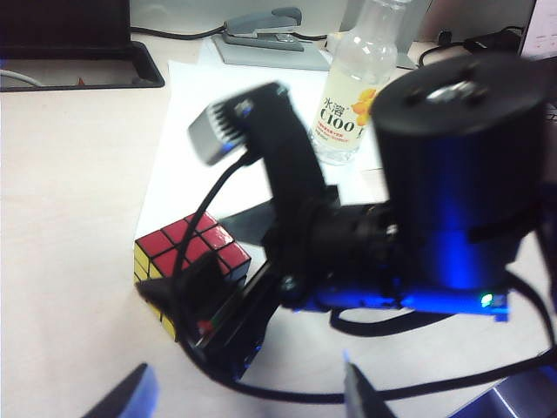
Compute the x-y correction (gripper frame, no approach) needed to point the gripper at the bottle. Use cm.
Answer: 8.3 to the right / 1.7 up
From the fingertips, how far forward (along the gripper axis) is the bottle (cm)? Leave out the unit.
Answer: 34.9
